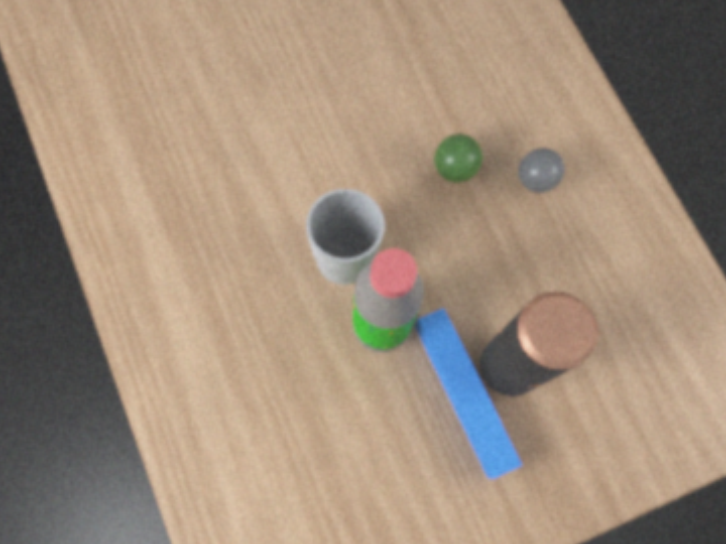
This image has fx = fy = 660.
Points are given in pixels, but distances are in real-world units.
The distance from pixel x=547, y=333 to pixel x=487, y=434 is 12.4 cm.
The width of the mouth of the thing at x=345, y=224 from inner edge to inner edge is 5.6 cm.
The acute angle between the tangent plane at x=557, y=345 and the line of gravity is 90 deg.
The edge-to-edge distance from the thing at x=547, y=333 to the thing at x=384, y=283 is 6.3 cm.
